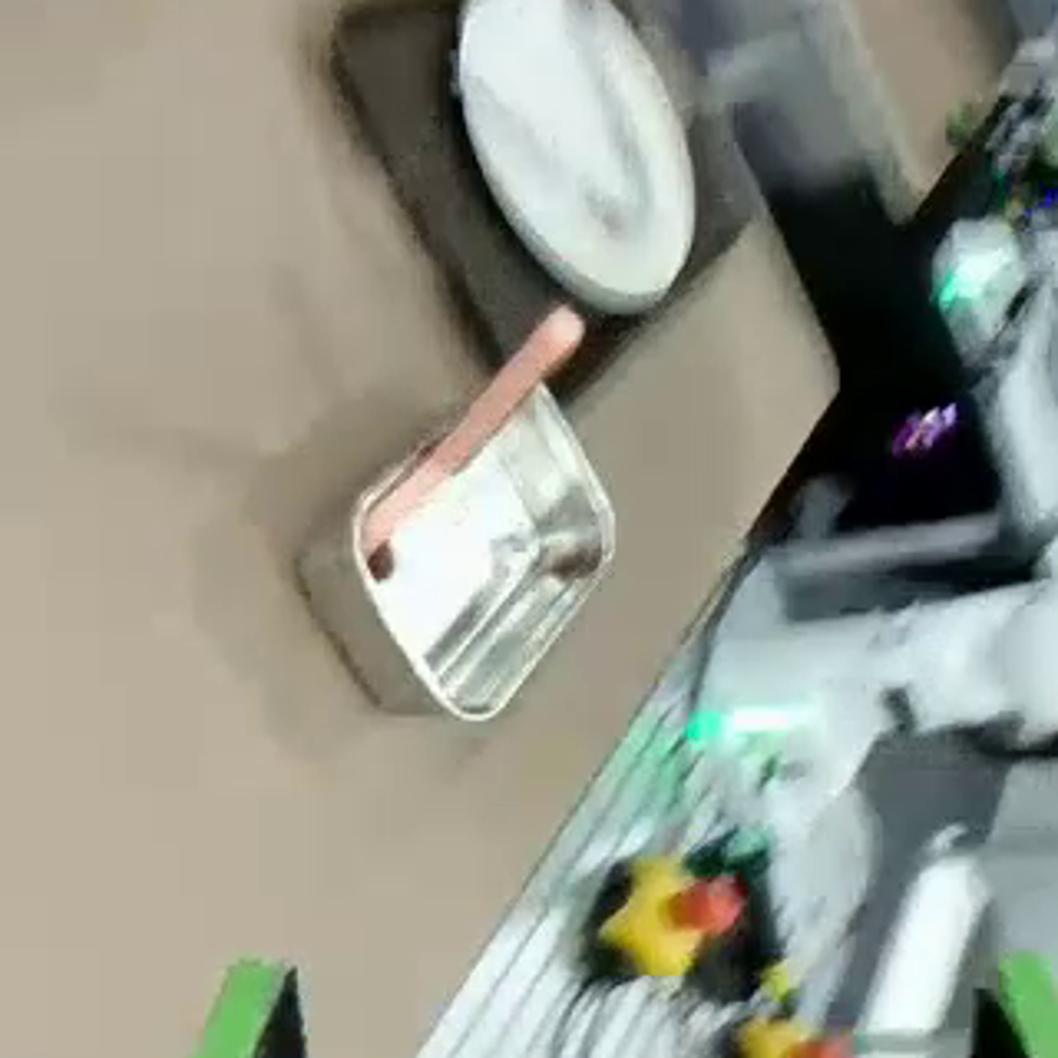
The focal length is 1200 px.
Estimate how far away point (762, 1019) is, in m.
1.061
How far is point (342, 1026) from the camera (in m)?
0.554
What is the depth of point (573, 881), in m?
0.934
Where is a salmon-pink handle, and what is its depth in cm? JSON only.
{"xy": [557, 335], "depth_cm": 51.8}
